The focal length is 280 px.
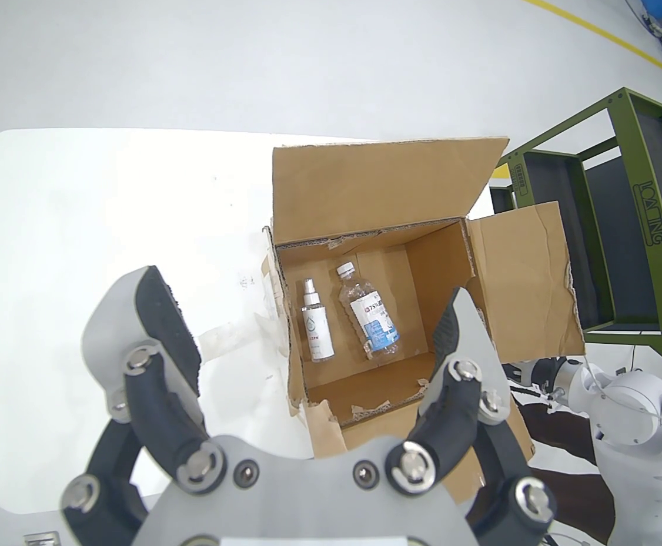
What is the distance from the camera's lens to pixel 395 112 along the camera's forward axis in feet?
4.70

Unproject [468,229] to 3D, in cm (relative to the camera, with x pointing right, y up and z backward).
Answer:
(21.2, 6.7, -44.5)

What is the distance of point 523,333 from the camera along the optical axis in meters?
0.43

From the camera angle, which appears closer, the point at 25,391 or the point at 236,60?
the point at 25,391

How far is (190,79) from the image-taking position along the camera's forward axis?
42.92 inches

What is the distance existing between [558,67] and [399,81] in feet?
5.04

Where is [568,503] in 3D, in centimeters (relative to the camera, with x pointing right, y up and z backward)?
(70.6, -68.0, -78.6)

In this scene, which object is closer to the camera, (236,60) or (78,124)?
(78,124)

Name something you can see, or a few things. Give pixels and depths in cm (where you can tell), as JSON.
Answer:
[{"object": "spray bottle", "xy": [315, 328], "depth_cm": 46.4}, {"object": "box", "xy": [378, 187], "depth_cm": 33.7}, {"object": "clear bottle", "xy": [368, 318]}, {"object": "green rack", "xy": [642, 211]}]

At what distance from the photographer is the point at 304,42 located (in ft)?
4.28

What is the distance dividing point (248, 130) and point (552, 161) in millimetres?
1220

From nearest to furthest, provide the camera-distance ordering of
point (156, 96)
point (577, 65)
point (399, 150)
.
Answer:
point (399, 150) → point (156, 96) → point (577, 65)

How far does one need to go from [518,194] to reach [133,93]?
4.894ft

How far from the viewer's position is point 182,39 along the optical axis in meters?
1.10

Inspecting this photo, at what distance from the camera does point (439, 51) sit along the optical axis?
5.288ft

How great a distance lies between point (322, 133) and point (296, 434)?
120.9 centimetres

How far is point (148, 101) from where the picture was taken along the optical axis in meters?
1.02

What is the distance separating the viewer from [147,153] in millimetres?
449
